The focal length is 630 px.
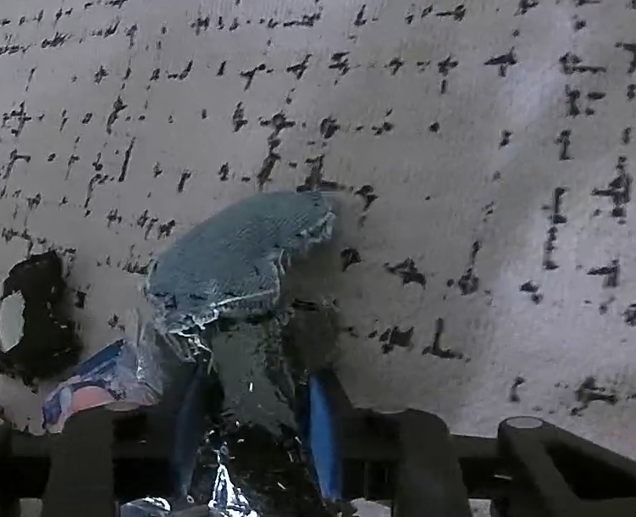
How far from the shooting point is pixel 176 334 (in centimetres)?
15.2

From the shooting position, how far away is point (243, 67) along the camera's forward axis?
9.14 inches

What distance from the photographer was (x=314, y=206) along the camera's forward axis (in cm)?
18.4

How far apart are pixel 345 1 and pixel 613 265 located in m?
0.133

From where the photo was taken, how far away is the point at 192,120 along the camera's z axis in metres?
0.240

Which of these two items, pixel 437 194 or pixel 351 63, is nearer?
pixel 437 194

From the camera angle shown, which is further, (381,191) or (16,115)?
(16,115)

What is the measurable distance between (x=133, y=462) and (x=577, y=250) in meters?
0.115

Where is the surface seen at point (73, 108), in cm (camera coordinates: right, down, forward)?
(-11.9, -7.3, 28.6)

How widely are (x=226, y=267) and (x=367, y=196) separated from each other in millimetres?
55

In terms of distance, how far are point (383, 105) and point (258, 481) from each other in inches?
4.75

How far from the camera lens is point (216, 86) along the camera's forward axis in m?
0.236

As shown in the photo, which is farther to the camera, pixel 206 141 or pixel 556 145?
pixel 206 141

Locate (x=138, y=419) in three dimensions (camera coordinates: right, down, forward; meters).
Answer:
(-0.028, 0.026, 0.096)

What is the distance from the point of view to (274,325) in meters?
0.147

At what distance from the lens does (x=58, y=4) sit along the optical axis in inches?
12.49

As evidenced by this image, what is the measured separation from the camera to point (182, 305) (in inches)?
6.09

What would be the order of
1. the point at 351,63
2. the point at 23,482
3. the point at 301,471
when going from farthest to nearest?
the point at 351,63
the point at 301,471
the point at 23,482

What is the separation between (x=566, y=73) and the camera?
0.162 m

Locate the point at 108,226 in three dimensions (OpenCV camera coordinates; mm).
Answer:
(-87, -13, 255)

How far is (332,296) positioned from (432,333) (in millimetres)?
35

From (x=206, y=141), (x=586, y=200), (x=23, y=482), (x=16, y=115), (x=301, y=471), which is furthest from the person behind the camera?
(x=16, y=115)

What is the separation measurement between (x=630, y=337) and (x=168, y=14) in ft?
0.744
